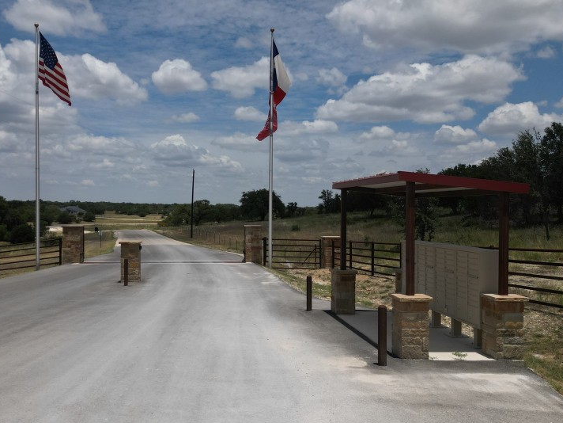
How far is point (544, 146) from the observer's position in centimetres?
4455

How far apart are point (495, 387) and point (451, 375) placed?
661 mm

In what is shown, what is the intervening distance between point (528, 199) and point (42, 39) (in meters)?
35.8

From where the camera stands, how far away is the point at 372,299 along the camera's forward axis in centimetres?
1685

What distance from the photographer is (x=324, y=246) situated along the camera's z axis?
25.2 meters

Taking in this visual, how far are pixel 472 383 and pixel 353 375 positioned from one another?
162cm

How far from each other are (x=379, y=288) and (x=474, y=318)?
371 inches

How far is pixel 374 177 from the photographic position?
32.5 ft

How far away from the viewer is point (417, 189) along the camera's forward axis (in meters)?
10.5

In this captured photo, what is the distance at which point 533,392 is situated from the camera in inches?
287

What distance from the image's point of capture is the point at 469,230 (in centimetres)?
4078

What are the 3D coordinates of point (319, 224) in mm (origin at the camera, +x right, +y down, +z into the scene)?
(4577, 1615, 64456)

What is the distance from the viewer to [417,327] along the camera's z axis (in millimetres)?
8612

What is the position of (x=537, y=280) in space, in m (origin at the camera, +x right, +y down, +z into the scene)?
(7.62, 2.08, 16.38)

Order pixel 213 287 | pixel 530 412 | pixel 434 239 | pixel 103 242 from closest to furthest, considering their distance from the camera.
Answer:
pixel 530 412 < pixel 213 287 < pixel 434 239 < pixel 103 242

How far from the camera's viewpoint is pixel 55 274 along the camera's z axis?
2104 cm

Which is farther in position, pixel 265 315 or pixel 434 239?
pixel 434 239

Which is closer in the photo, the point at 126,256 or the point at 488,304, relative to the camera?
the point at 488,304

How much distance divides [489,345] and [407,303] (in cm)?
157

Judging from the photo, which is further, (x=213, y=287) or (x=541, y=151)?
(x=541, y=151)

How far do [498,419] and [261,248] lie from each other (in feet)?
68.0

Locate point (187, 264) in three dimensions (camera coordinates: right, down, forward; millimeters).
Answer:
(-4771, 2646, 25755)

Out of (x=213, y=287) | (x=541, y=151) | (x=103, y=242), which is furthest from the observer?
(x=103, y=242)
